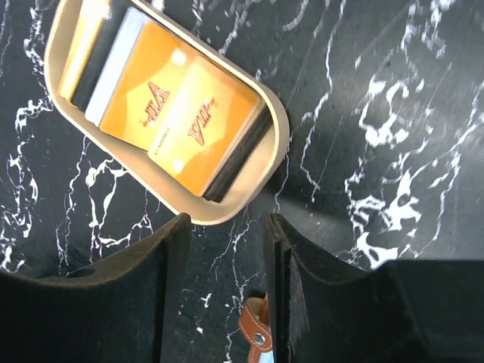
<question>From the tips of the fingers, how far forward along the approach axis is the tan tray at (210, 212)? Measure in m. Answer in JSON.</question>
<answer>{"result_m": 0.035}</answer>
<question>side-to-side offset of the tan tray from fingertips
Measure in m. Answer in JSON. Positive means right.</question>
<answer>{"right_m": -0.014}</answer>
